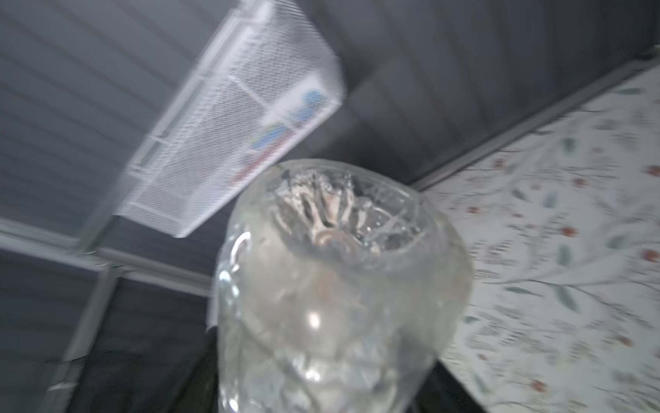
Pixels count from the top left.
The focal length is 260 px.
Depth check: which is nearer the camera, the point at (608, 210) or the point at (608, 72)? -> The point at (608, 210).
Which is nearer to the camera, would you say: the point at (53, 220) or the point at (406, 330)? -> The point at (406, 330).
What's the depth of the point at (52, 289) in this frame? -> 592 mm.
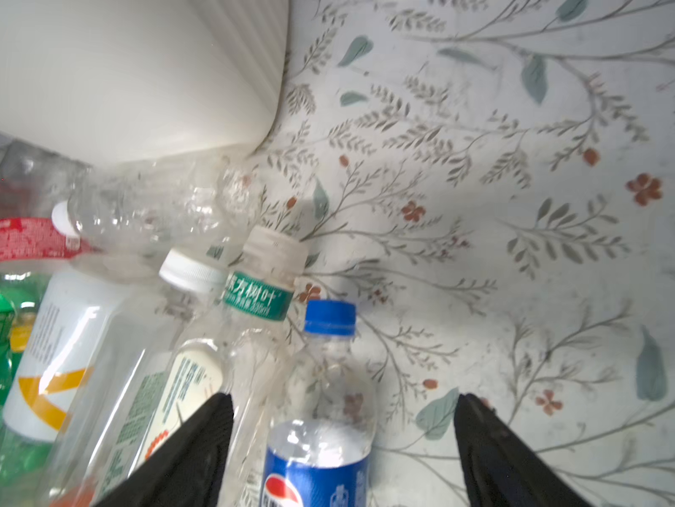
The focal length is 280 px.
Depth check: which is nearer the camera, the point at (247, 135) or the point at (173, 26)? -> The point at (173, 26).
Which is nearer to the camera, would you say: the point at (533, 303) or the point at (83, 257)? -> The point at (533, 303).
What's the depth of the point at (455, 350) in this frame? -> 171 mm.
